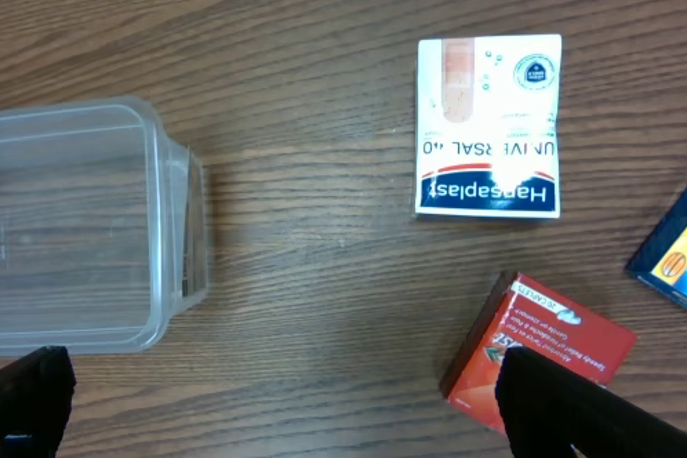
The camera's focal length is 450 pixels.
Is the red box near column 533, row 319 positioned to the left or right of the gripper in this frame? right
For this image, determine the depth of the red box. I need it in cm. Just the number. 25.1
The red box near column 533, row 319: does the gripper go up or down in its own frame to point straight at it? down
